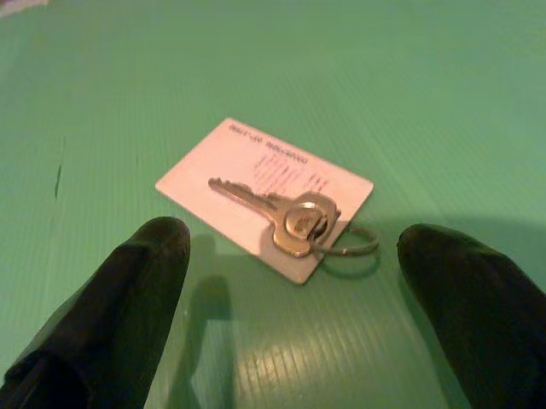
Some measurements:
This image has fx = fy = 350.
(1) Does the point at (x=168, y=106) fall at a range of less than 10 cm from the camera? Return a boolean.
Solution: false
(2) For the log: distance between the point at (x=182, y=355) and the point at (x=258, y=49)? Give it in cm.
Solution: It's about 17.1 cm.
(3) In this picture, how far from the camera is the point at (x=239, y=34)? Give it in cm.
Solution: Looks like 21.9 cm.
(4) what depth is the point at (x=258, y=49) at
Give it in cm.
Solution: The camera is 20.6 cm from the point at (x=258, y=49).
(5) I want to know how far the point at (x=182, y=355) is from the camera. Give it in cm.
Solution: The depth is 11.3 cm.
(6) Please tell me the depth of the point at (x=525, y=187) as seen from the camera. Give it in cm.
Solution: It's roughly 13.1 cm from the lens.
